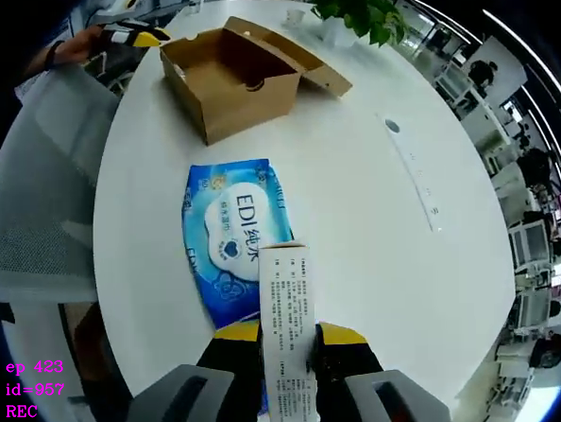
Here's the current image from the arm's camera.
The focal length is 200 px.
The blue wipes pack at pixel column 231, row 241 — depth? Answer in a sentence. Seen from the camera, the blue wipes pack at pixel column 231, row 241 lies at a depth of 7.8 in.
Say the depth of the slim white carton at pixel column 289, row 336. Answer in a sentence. From the lens, the slim white carton at pixel column 289, row 336 is about 3.3 in away.
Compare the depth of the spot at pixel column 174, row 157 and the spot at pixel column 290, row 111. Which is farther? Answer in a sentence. Seen from the camera, of the spot at pixel column 174, row 157 and the spot at pixel column 290, row 111 the further one is the spot at pixel column 290, row 111.
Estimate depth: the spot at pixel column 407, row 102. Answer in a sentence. Seen from the camera, the spot at pixel column 407, row 102 lies at a depth of 17.9 in.
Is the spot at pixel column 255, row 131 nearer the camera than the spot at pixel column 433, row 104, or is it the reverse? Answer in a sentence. Between the spot at pixel column 433, row 104 and the spot at pixel column 255, row 131, the nearer to the camera turns out to be the spot at pixel column 255, row 131.
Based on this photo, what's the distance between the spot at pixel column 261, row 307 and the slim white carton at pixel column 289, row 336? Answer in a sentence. Measured in 3D, the distance from the spot at pixel column 261, row 307 to the slim white carton at pixel column 289, row 336 is 0.8 in.
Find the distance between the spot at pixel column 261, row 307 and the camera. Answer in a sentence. The spot at pixel column 261, row 307 has a depth from the camera of 3.5 in.
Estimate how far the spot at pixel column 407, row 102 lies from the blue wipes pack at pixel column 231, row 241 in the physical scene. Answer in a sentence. The spot at pixel column 407, row 102 lies at a distance from the blue wipes pack at pixel column 231, row 241 of about 24.5 in.
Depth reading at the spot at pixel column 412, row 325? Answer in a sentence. Looking through the camera, the spot at pixel column 412, row 325 is about 9.0 in away.
